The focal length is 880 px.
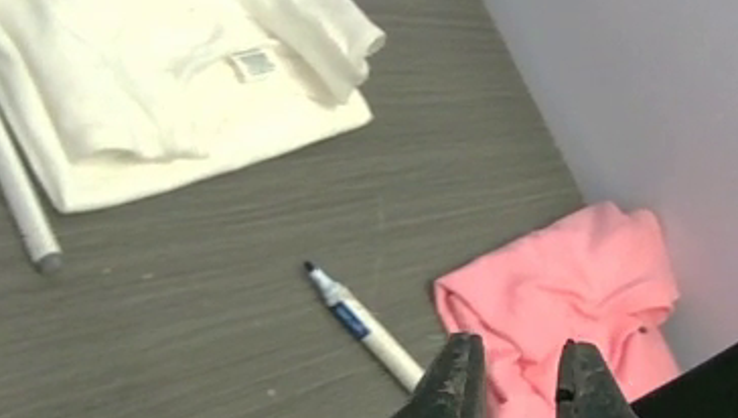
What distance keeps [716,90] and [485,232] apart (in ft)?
0.770

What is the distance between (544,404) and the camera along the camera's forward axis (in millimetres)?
592

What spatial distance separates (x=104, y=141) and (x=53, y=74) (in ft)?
0.146

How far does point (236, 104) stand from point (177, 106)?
48 millimetres

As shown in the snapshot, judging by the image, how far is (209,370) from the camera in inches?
19.25

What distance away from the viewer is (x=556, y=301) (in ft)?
2.086

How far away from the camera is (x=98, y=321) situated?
0.471 m

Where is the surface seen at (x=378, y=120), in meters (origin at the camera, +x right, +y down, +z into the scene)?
(0.010, -0.064, 0.663)

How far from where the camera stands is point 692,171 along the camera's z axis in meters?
0.726

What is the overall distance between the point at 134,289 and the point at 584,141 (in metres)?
0.462

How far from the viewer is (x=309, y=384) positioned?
517 millimetres

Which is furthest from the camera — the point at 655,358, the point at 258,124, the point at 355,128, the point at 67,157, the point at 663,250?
the point at 663,250

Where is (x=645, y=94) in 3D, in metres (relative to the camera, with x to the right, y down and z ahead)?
(0.245, -0.102, 0.752)

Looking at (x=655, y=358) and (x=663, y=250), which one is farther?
(x=663, y=250)

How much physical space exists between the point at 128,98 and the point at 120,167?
3.8 cm

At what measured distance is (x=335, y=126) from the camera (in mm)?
621

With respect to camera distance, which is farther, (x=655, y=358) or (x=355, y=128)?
(x=655, y=358)

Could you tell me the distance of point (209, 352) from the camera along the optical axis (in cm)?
49.4

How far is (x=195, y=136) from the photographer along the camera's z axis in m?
0.538

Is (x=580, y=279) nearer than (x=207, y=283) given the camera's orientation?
No

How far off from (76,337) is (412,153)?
293 millimetres

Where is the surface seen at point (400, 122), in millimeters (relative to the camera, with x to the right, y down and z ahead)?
(27, -65, 678)

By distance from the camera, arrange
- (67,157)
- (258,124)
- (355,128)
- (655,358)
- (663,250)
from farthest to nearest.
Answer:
(663,250) → (655,358) → (355,128) → (258,124) → (67,157)
